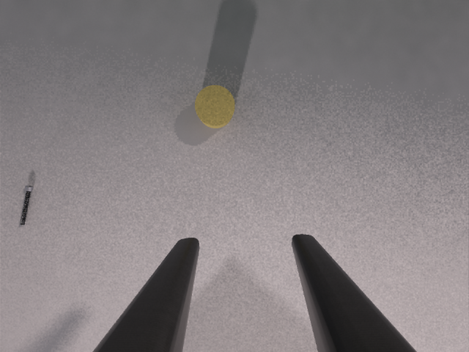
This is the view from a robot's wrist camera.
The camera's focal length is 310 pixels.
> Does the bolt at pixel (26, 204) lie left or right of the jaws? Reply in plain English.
From what I can see, left.
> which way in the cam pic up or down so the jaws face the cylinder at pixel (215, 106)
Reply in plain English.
Go up.
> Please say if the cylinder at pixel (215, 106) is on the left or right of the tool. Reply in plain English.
I'm going with left.
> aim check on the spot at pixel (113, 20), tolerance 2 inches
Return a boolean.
false
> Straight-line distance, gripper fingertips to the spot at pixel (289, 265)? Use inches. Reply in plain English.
It's 5.2 inches.
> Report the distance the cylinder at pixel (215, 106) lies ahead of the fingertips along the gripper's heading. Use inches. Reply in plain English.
Roughly 4.0 inches.
